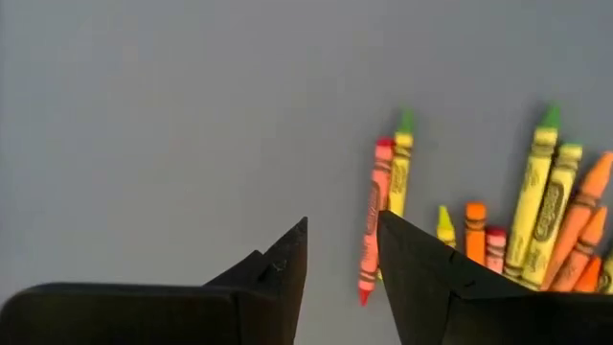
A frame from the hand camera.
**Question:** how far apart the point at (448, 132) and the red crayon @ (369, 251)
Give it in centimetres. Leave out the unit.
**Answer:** 7.4

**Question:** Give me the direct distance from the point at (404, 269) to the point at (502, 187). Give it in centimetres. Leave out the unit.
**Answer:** 10.6

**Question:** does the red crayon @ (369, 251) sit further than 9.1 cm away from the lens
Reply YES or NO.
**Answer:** YES.

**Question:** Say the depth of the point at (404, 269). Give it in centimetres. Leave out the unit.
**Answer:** 7.9

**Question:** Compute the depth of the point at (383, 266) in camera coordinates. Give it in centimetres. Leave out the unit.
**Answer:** 9.8

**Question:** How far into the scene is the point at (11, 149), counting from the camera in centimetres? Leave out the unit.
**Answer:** 21.3

